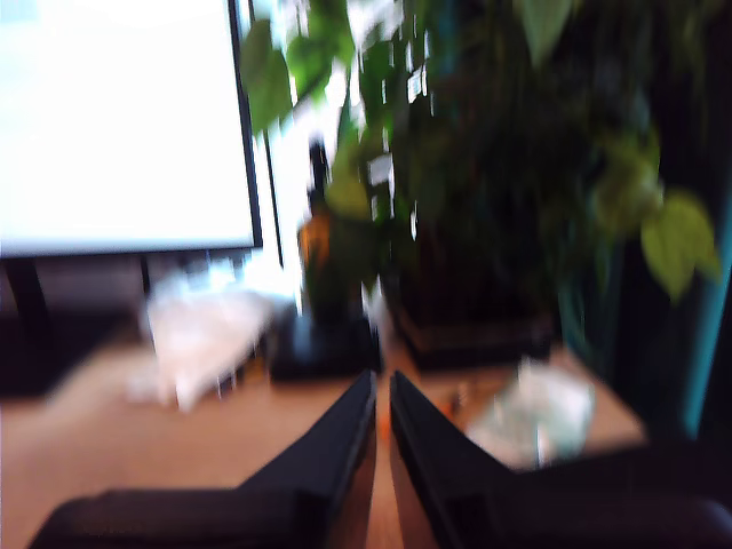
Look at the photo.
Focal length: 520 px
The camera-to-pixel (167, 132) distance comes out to 0.398 metres.
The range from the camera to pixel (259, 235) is 0.421 metres.
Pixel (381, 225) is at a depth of 0.428 metres.
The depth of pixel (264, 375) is 0.458 metres.
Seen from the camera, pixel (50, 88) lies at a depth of 0.390 metres.
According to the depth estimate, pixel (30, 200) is 0.413 metres from the camera.
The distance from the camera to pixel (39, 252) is 0.425 metres.
